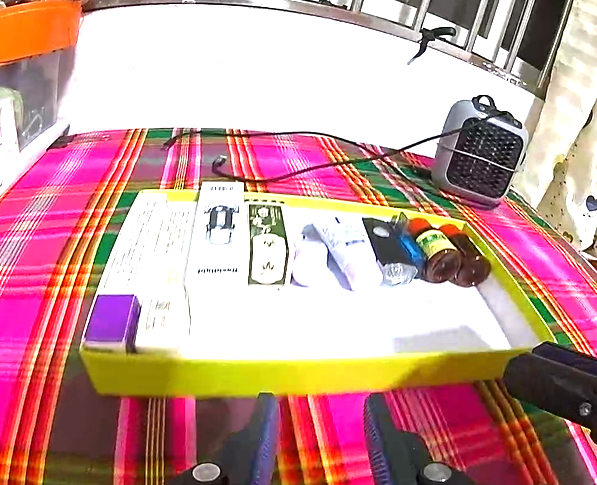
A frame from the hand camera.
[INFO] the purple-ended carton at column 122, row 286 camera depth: 165 millimetres.
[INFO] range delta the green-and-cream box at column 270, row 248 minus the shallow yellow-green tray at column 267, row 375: 57 millimetres.
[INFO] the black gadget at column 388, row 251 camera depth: 256 millimetres.
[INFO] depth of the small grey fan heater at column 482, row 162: 425 millimetres.
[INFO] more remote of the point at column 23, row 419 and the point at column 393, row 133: The point at column 393, row 133.
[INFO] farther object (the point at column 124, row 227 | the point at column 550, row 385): The point at column 124, row 227.
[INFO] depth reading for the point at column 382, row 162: 511 millimetres.
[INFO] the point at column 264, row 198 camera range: 268 millimetres.
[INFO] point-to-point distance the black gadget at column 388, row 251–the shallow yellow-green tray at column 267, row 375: 138 millimetres.
